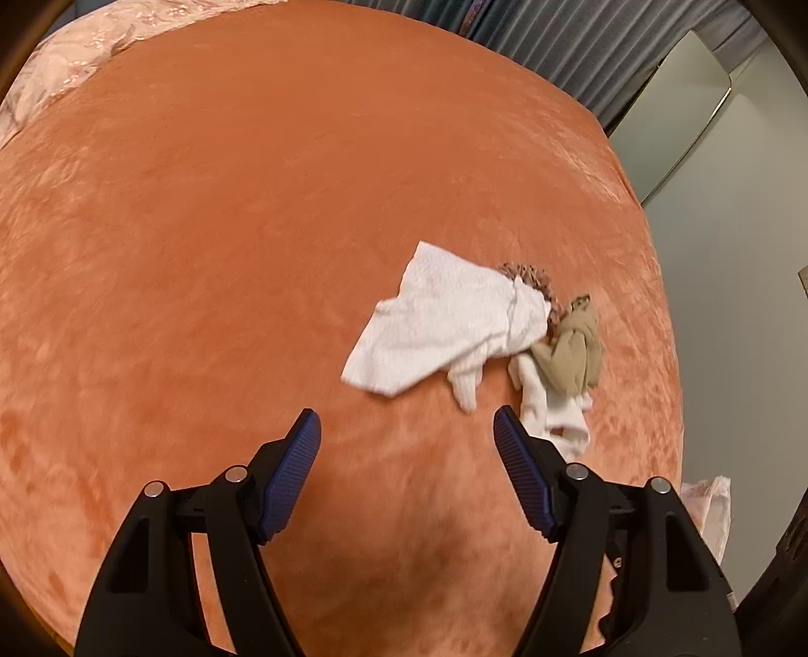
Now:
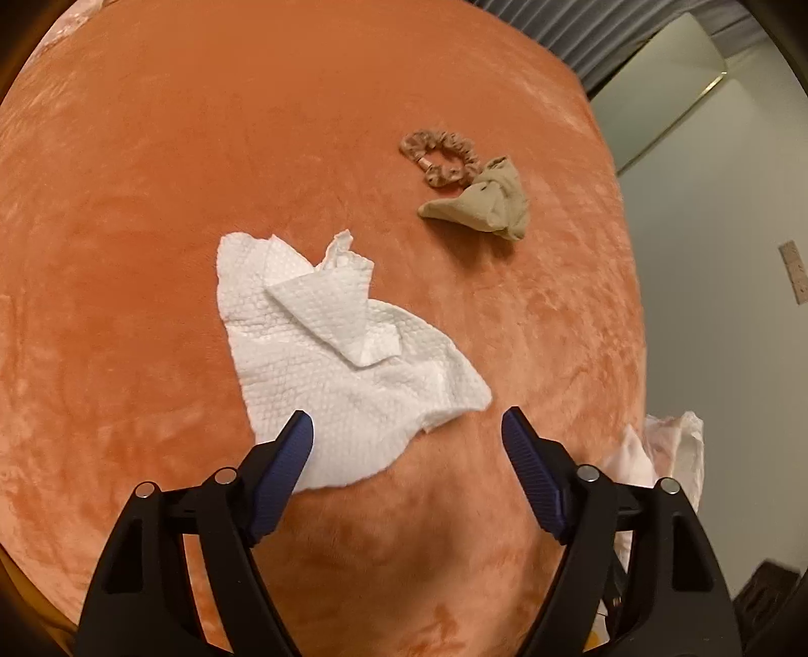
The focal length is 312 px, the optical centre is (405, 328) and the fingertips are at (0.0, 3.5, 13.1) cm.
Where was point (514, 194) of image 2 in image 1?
[595, 344]
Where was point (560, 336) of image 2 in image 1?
[620, 457]
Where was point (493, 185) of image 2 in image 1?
[578, 337]
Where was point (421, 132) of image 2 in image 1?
[503, 268]
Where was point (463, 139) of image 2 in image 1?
[542, 272]
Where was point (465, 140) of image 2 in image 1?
[544, 274]
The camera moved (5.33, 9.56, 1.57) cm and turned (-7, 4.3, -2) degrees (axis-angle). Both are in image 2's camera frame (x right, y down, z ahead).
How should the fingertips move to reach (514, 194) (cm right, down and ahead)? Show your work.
Match in image 1: (595, 344)
Lens distortion: too large to triangulate
Depth by eye ≈ 21.8 cm
Right of the camera ≈ 8.6 cm
Down from the camera ≈ -10.5 cm
From the fingertips = (right, down, depth) - fingertips = (8.6, -10.5, 21.8) - (0.0, 3.5, 13.1) = (8.6, -14.0, 8.7) cm
Between the fingers? no
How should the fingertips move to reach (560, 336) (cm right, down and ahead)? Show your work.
Match in image 1: (620, 457)
Lens distortion: too large to triangulate
Depth by eye ≈ 24.3 cm
Right of the camera ≈ 13.3 cm
Down from the camera ≈ 0.7 cm
From the fingertips = (right, down, depth) - fingertips = (13.3, 0.7, 24.3) - (0.0, 3.5, 13.1) = (13.3, -2.8, 11.2) cm
Between the fingers? no
